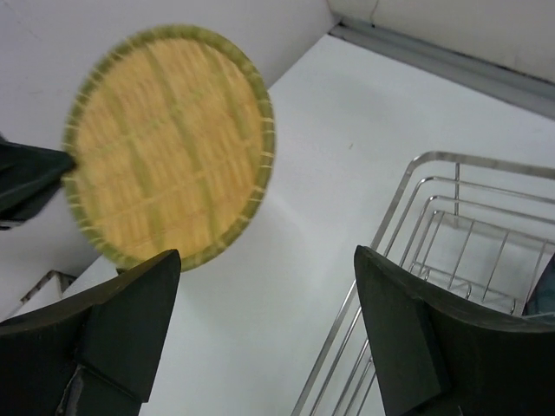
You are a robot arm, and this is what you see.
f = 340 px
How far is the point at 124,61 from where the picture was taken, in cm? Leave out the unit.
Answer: 25
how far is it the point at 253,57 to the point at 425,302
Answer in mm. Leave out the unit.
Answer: 613
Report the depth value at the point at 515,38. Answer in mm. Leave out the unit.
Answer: 394
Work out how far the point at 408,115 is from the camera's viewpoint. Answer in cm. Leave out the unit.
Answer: 47
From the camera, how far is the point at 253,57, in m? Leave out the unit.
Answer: 0.61
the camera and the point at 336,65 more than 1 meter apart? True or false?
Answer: false
